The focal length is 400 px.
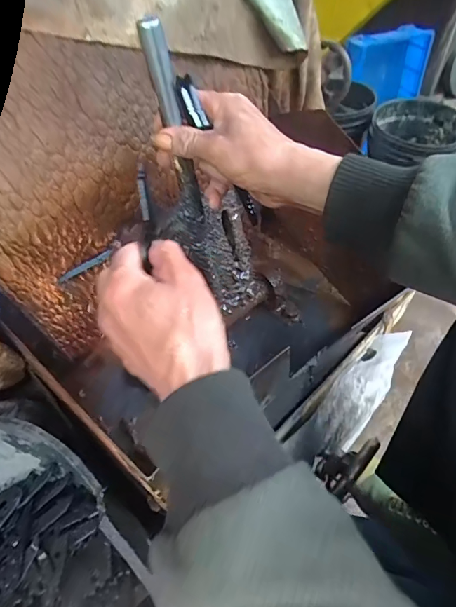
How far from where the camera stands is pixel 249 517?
17.1 cm

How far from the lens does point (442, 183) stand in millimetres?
267

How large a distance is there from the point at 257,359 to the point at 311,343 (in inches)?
3.16

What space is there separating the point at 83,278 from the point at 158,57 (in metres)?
0.26

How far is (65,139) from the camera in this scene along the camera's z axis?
0.36m

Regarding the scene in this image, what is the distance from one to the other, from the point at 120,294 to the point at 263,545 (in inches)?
6.13

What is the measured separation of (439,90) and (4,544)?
2.67 metres

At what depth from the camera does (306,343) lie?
0.57 meters

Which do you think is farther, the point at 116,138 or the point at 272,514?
the point at 116,138

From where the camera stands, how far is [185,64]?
1.427ft

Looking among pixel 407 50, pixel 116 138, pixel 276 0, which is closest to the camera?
pixel 116 138

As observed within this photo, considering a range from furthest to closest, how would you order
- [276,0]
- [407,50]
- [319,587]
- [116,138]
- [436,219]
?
[407,50] → [276,0] → [116,138] → [436,219] → [319,587]

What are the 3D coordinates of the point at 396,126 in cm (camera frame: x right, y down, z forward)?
(75.0, -79.1, 179.3)

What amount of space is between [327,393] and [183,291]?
0.29m

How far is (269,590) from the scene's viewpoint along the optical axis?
0.16 m

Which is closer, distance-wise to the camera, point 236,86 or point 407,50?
point 236,86

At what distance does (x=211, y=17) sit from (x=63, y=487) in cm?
52.6

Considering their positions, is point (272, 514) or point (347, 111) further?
point (347, 111)

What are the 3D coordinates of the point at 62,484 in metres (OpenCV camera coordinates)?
(-0.167, 0.183, 0.405)

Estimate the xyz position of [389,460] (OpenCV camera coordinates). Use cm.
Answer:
(21.8, 21.3, 54.2)

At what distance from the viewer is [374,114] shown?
1621mm

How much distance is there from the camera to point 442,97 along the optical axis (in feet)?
7.53

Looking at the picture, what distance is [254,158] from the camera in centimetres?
31.6
